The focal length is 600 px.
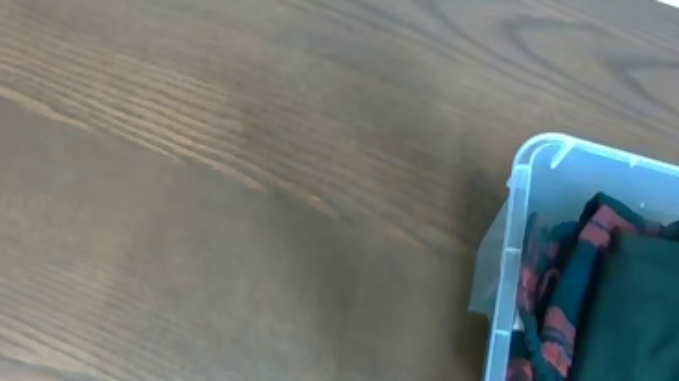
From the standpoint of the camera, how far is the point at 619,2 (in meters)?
0.631

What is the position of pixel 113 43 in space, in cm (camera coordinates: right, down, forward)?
(-20.5, -13.2, 54.5)

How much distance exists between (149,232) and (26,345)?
4.78 inches

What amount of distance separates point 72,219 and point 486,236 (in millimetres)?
327

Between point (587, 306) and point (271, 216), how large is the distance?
254 mm

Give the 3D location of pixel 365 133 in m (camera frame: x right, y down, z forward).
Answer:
(0.022, -0.050, 0.533)

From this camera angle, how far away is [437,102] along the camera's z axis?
1.822 ft

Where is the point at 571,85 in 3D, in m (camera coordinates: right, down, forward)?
(0.220, -0.099, 0.579)

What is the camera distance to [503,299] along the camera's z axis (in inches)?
13.36

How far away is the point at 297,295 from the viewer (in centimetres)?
46.5

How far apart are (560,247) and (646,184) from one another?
7.5cm

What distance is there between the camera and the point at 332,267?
1.566 feet

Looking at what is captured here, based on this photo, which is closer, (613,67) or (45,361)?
(45,361)

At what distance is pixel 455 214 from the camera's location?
50.9cm

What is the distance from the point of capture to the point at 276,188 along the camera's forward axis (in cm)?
50.1

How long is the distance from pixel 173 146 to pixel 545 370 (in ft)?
1.128

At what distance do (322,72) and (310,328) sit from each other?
0.774 ft

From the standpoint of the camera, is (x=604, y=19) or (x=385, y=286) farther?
(x=604, y=19)

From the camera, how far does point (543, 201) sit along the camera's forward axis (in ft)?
1.352

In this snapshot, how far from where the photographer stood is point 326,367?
443 millimetres

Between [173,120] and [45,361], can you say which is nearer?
[45,361]
